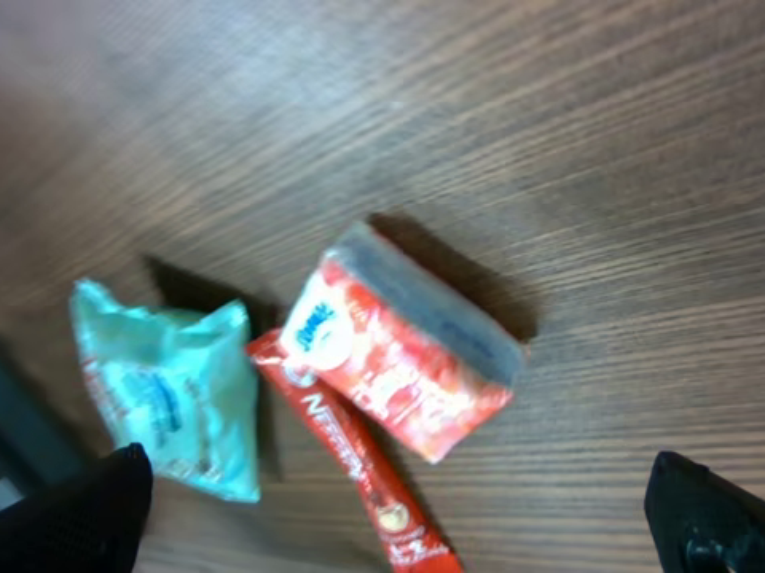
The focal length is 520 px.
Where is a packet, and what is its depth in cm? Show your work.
Location: (171, 382)
Endpoints: (89, 392), (256, 390)
Apparent size = √((256 − 89)² + (392 − 390)²) = 167 px
True size ≈ 7.2 cm
Depth = focal length × true size ÷ apparent size = 520 × 7.2 ÷ 167 = 22.4 cm
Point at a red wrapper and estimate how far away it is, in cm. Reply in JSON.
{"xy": [316, 405], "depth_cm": 21.8}
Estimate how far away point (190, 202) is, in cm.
21.1
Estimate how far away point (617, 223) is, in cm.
14.6
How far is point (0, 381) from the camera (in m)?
0.359
